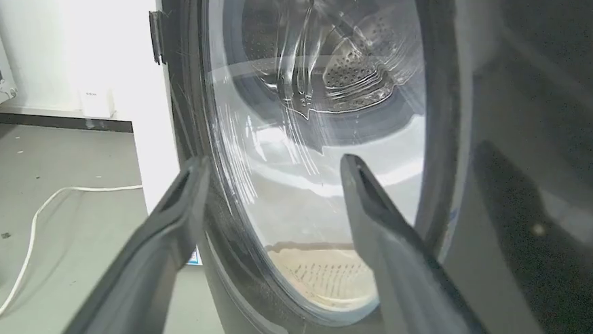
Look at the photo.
Measure the spot at <24, 184> to the spot at <53, 286>, straight line. Give it in inches.
Answer:
Between the spot at <24, 184> and the spot at <53, 286>, the distance is 15.8in.
Compare the depth of the spot at <24, 184> and the spot at <80, 75>; which is closer to the camera?
Answer:
In the depth comparison of the spot at <24, 184> and the spot at <80, 75>, the closer one is the spot at <24, 184>.
What is the depth value of the spot at <31, 191> in inches?
Answer:
Looking through the camera, the spot at <31, 191> is about 33.0in away.
How far is the spot at <43, 62> beyond the spot at <53, 286> as seen from the camera in inches?
Answer:
The depth of the spot at <43, 62> exceeds that of the spot at <53, 286> by 13.7in.
